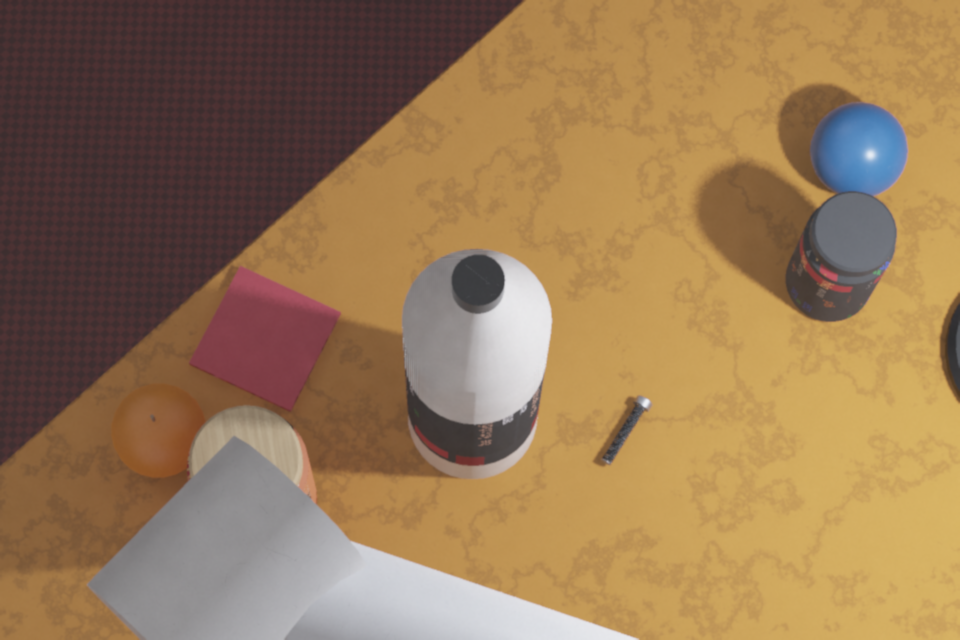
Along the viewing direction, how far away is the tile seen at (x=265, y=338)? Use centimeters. 161
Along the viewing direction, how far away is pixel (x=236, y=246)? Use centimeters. 261
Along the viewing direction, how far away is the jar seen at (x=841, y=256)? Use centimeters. 152
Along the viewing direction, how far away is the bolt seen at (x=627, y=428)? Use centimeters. 159
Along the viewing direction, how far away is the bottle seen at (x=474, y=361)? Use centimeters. 135
